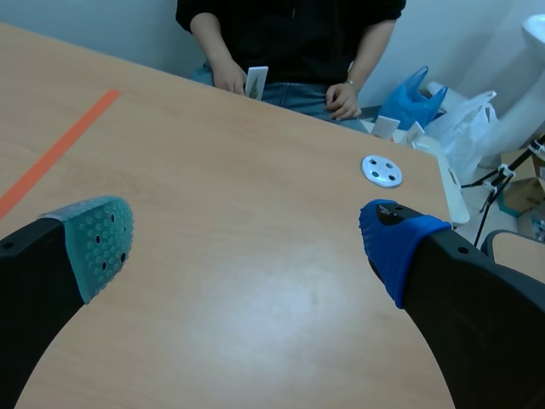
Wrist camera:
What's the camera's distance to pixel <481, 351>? 7.1 cm
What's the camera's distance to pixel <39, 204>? 38.4 cm
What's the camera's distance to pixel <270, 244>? 42.2 cm
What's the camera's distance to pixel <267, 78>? 87.7 cm
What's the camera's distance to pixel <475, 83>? 208.5 cm
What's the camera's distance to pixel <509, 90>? 196.8 cm
